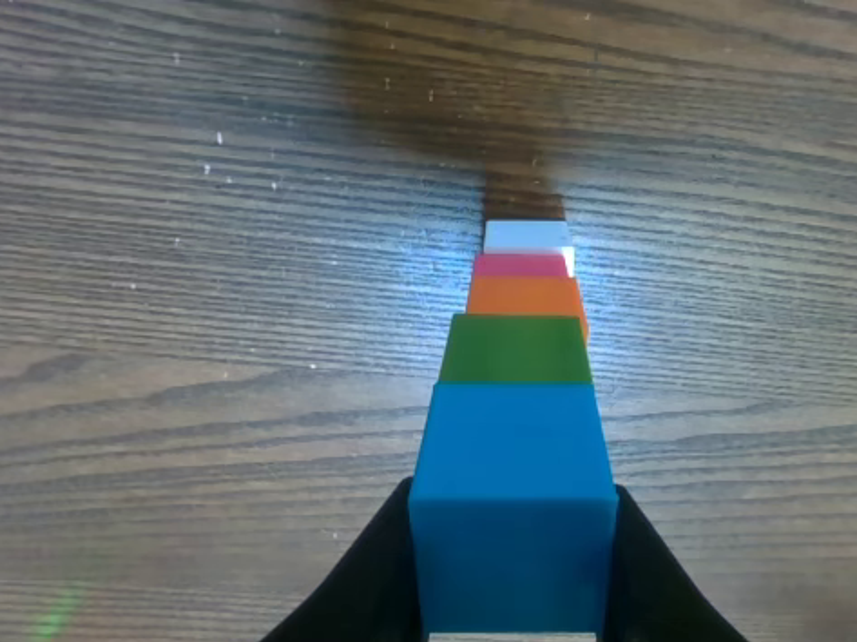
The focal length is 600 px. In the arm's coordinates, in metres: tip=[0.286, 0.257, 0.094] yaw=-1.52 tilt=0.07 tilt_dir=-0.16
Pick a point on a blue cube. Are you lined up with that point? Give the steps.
Blue cube: at (513, 490)
Going straight down, the gripper lands at: (513, 514)
Offset right in the picture: about 0.000 m
Offset up in the picture: about 0.020 m
Picture right, in the arm's axes = (cos(yaw), sin(yaw)) = (cos(-1.52), sin(-1.52)) = (0.051, -0.999)
Picture up, in the arm's axes = (-sin(yaw), cos(yaw)) = (0.999, 0.051)
Move = offset right * picture right + offset up * picture up = 0.000 * (0.051, -0.999) + 0.020 * (0.999, 0.051) = (0.020, 0.001) m
New position = tip + move = (0.286, 0.257) + (0.020, 0.001) = (0.306, 0.258) m
Length of the move = sqrt(0.020^2 + 0.001^2) = 0.02002 m
Lined up (within 0.02 m)? 0.02002 >= 0.02, so no
